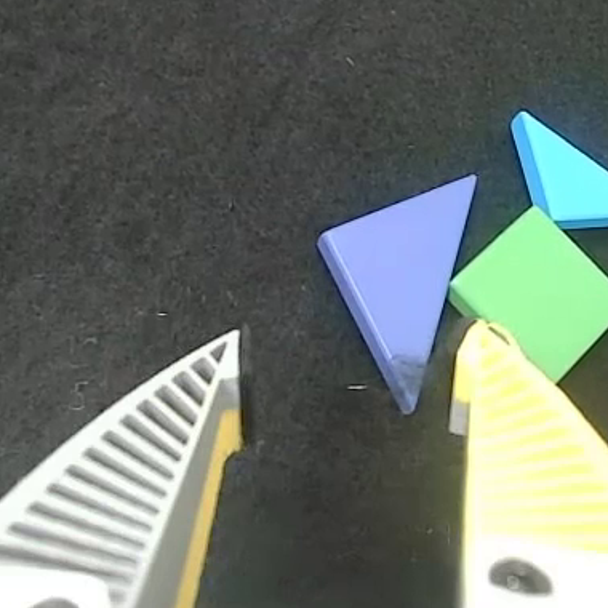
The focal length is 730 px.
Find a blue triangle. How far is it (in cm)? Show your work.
Pixel: (389, 258)
Opposite edges: (327, 264), (446, 296)
Apparent size = √((446 - 327)² + (296 - 264)²) = 123 px
Actual size ≈ 3.0 cm
Depth = focal length × actual size / apparent size = 730 × 3.0 / 123 = 17.8 cm
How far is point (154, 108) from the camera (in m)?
0.195
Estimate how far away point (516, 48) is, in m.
0.221
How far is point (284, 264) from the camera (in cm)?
18.5
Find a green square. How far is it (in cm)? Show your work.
Pixel: (532, 284)
Opposite edges: (486, 246), (588, 348)
Apparent size = √((588 - 486)² + (348 - 246)²) = 144 px
Actual size ≈ 3.5 cm
Depth = focal length × actual size / apparent size = 730 × 3.5 / 144 = 17.7 cm
